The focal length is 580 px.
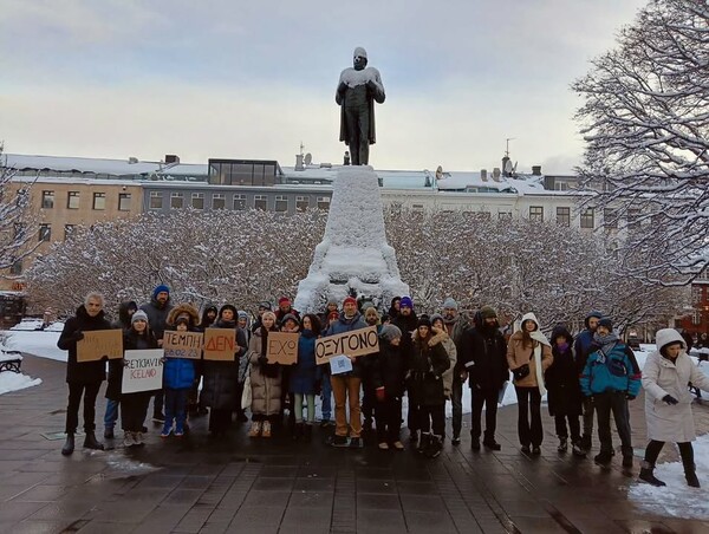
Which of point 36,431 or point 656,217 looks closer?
point 36,431

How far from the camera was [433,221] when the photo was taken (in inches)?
1339

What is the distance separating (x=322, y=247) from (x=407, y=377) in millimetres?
4581

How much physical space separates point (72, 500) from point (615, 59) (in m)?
17.2

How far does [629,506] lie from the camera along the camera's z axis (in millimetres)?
5652

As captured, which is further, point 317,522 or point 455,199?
point 455,199

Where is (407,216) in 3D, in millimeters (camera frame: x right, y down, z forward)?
(3125, -2984, 34656)

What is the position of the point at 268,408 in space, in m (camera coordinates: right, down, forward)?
(-1.18, 1.95, 8.05)

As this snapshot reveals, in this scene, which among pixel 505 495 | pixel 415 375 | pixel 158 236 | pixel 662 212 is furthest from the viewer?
pixel 158 236

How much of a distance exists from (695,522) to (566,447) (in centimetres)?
293

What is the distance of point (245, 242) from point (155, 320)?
22209mm

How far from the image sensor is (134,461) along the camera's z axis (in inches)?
266

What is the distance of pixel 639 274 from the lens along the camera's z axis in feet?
58.1

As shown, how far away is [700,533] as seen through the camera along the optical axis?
494cm

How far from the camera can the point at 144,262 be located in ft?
102

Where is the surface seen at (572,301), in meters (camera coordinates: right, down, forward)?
(11.83, 1.89, 31.66)

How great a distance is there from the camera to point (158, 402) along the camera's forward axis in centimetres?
920

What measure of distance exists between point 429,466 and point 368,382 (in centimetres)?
139

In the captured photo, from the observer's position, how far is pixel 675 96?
14.4 metres

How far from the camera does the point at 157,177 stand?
189ft

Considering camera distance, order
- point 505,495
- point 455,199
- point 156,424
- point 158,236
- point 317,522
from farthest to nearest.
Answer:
point 455,199
point 158,236
point 156,424
point 505,495
point 317,522

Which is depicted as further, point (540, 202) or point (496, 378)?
point (540, 202)

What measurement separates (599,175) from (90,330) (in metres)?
14.6
